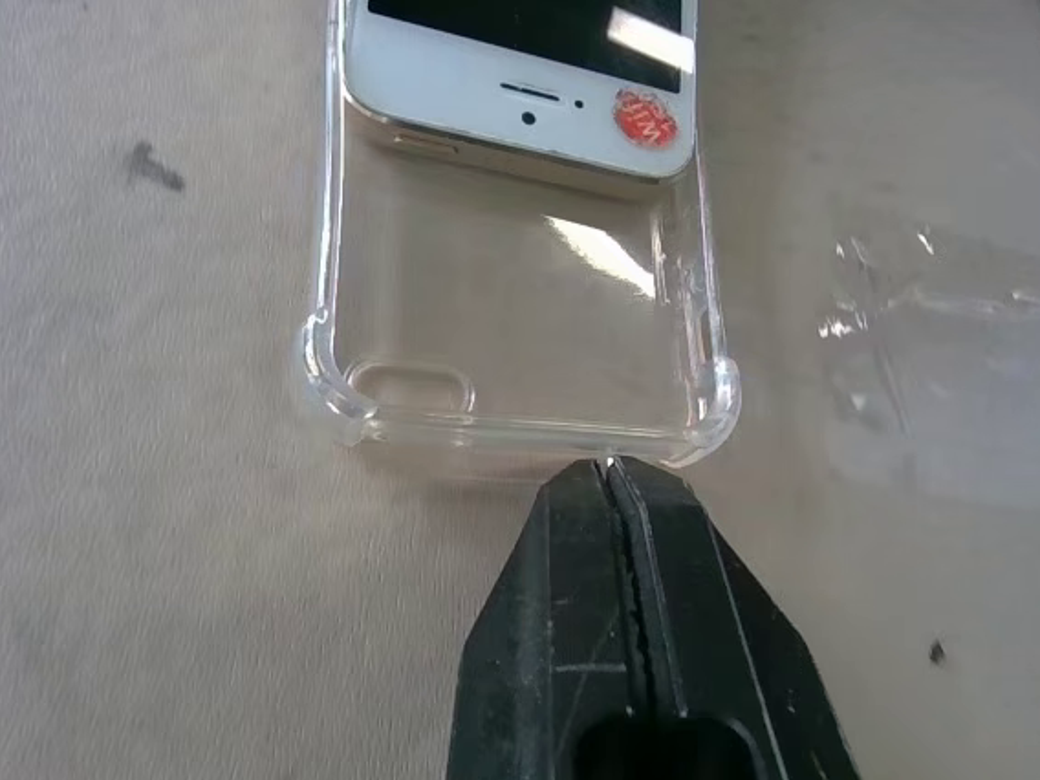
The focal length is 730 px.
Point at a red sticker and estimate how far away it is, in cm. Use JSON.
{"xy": [645, 119], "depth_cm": 12.2}
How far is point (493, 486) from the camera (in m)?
0.102
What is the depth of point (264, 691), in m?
0.085
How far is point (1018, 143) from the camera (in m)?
0.166
